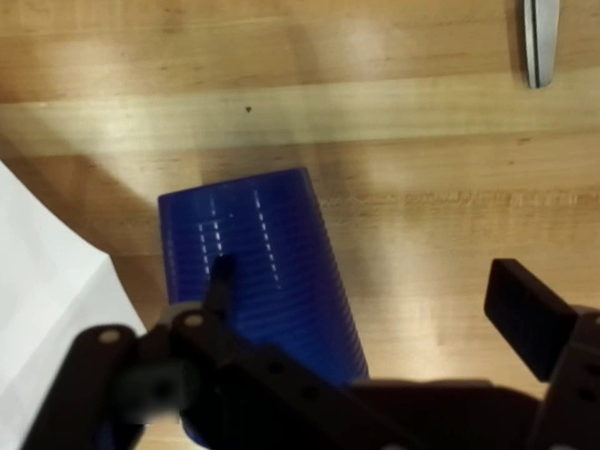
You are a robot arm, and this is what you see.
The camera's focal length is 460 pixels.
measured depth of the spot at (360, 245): 228 mm
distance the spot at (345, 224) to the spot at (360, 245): 13 mm
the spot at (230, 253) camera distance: 166 mm
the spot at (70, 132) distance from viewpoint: 219 mm
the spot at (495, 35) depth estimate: 205 mm
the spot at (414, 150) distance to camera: 217 mm
